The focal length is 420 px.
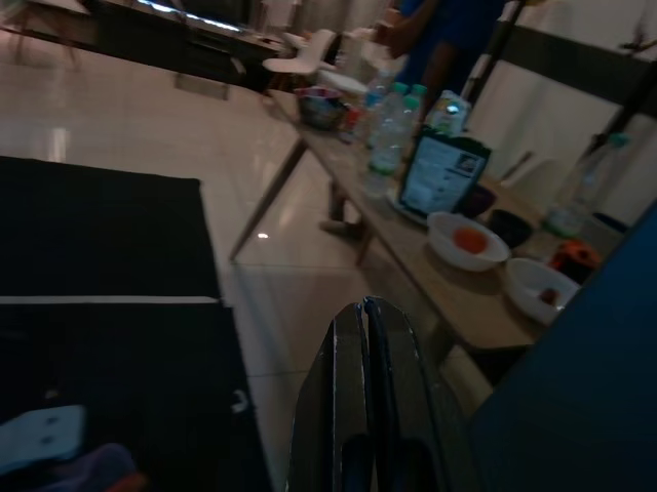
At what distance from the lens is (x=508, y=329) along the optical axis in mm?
686

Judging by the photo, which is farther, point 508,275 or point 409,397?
point 508,275

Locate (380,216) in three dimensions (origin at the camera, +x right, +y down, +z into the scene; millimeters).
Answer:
(109, -52, 883)

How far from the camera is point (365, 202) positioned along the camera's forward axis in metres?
0.912

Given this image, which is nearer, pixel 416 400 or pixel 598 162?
pixel 416 400

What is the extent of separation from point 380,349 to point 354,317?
0.49 inches

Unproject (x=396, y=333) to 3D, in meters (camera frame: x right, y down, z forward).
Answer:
(0.014, 0.020, 0.088)

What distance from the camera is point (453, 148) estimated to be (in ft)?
2.745

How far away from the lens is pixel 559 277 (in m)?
0.766

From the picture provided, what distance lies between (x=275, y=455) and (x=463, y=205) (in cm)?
77.9

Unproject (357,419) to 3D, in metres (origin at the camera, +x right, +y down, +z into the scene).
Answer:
(0.005, 0.030, 0.070)

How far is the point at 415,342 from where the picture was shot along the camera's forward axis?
0.087 metres

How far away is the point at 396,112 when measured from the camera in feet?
2.939

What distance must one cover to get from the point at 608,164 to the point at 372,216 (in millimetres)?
497

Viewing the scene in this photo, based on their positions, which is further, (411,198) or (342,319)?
(411,198)

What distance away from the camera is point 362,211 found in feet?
2.891

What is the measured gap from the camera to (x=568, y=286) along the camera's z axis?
0.761m

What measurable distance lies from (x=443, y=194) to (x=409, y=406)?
0.854 meters

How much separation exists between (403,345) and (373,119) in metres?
0.910

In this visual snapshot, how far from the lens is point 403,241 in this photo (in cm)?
82.2
